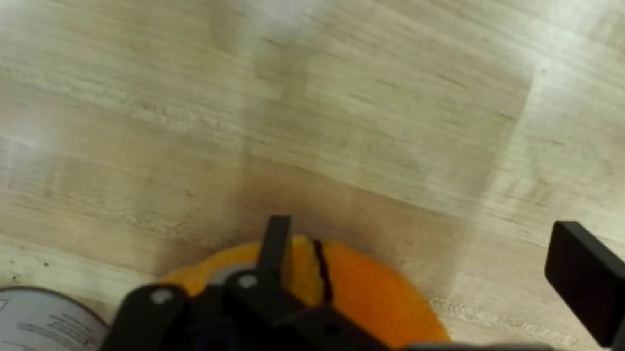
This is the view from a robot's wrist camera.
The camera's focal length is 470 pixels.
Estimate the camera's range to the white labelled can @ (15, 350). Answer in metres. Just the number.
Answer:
0.206
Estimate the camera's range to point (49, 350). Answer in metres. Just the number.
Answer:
0.212
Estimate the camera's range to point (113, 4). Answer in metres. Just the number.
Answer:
0.163
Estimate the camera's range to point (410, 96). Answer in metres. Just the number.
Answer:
0.173
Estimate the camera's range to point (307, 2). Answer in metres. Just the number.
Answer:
0.159
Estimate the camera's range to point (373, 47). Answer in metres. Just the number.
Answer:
0.165
